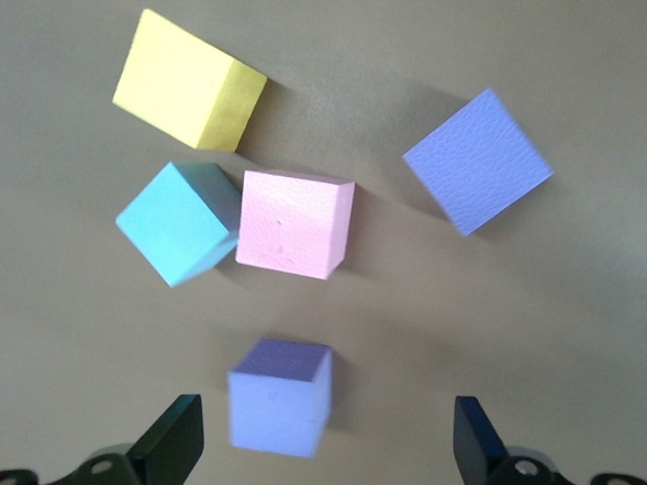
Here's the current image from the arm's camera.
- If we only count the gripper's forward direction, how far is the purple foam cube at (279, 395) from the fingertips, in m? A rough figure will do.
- Approx. 0.12 m.
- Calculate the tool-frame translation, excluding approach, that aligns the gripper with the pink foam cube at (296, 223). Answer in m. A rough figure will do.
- Left 0.03 m, then up 0.07 m.
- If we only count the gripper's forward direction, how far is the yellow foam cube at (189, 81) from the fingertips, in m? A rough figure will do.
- Approx. 0.11 m.
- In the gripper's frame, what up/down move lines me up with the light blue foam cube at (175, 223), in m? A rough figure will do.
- Up 0.07 m.
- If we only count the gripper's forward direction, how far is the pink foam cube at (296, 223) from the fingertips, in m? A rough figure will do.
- Approx. 0.10 m.
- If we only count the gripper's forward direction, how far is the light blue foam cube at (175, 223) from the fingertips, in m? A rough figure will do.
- Approx. 0.12 m.
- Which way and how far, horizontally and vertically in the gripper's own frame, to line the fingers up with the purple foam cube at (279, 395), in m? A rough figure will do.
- Left 0.04 m, then down 0.04 m.
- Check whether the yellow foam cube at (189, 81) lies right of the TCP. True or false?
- False.
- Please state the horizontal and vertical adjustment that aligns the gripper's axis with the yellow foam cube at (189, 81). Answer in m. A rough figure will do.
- Left 0.09 m, then up 0.16 m.
